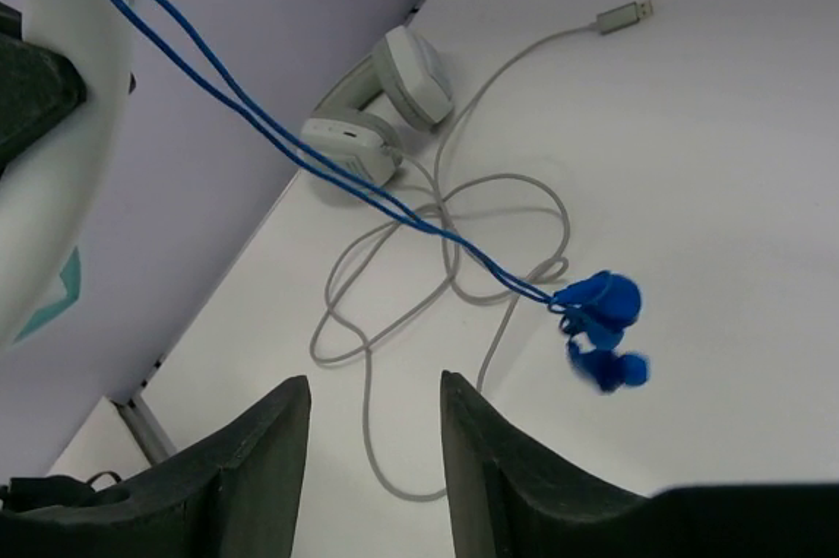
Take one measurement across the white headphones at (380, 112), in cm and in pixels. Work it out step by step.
Real size ~ 14.7 cm
Edge pixels: (335, 162), (435, 52)
Apparent size = sqrt((435 - 335)**2 + (162 - 52)**2) = 149 px
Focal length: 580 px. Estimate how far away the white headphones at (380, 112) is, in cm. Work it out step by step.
Depth = focal length * real size / apparent size = 580 * 14.7 / 149 = 57.2 cm
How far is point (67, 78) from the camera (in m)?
0.157
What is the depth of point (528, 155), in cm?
51.5
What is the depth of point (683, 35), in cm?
47.6
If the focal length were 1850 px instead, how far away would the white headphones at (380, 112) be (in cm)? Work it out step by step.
Depth = focal length * real size / apparent size = 1850 * 14.7 / 149 = 182.5 cm
